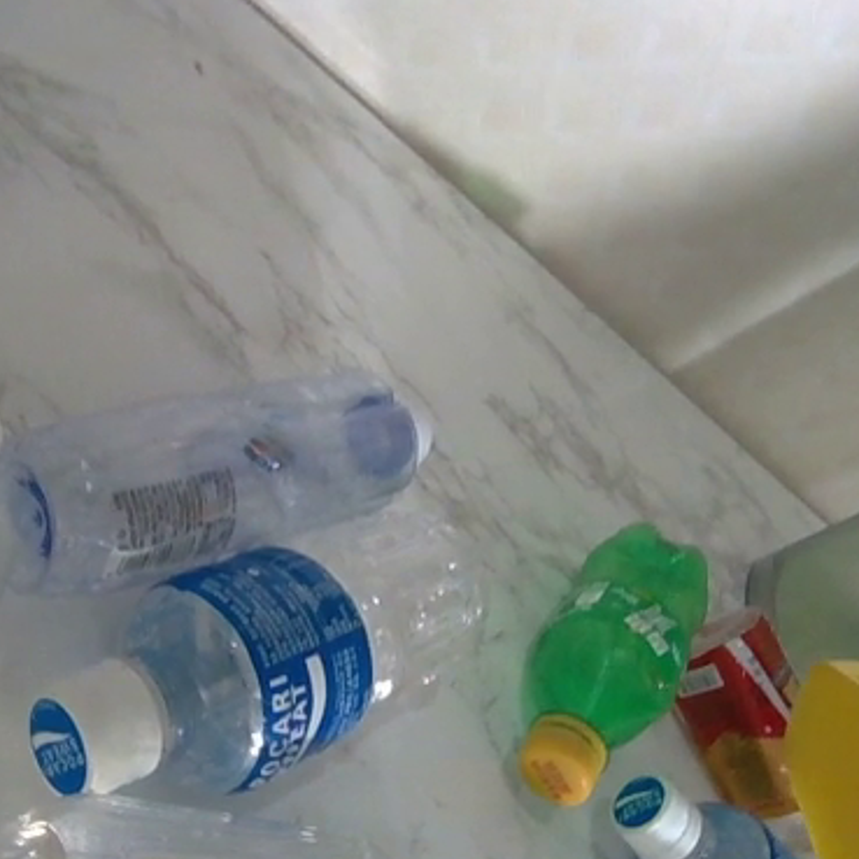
**Question:** How far must the end effector travel sideways and vertically to aim directly at the yellow cap at x=566, y=755?
(a) 9 centimetres to the right and 21 centimetres up
(b) 9 centimetres to the left and 21 centimetres up
(c) 9 centimetres to the left and 21 centimetres down
(d) 9 centimetres to the right and 21 centimetres down
**Answer:** d

**Question:** Along the gripper's pointing direction, how far is the fingertip plane from the translucent bottle at x=126, y=494?
(a) 24 centimetres
(b) 43 centimetres
(c) 14 centimetres
(d) 8 centimetres
**Answer:** c

**Question:** What is the projected distance from the fingertips to the yellow cap at x=566, y=755 along the approach direction?
(a) 10 centimetres
(b) 17 centimetres
**Answer:** b

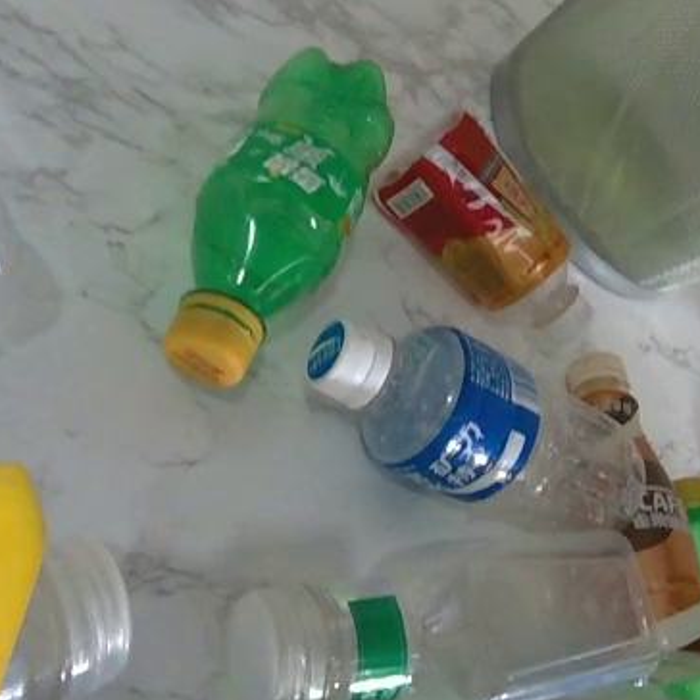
**Question:** Along the gripper's pointing direction, how far is the fingertip plane from the translucent bottle at x=452, y=414?
(a) 10 centimetres
(b) 15 centimetres
(c) 23 centimetres
(d) 36 centimetres
**Answer:** b

**Question:** What is the projected distance from the fingertips to the yellow cap at x=212, y=337 along the approach direction?
(a) 14 centimetres
(b) 22 centimetres
**Answer:** a

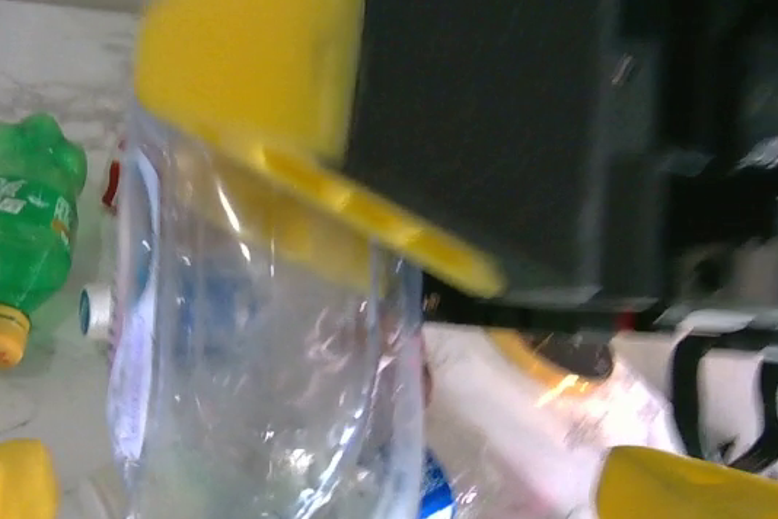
**Question:** Along the gripper's pointing direction, how far is the fingertip plane from the green bottle at x=15, y=220?
(a) 30 centimetres
(b) 20 centimetres
(c) 44 centimetres
**Answer:** b

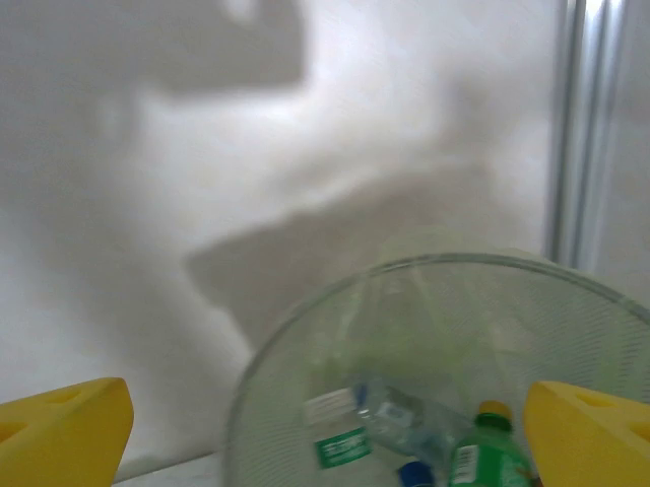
**Question:** Along the gripper's pointing direction, how far is the fingertip plane from the green bottle at x=489, y=459?
(a) 9 centimetres
(b) 14 centimetres
(c) 22 centimetres
**Answer:** b

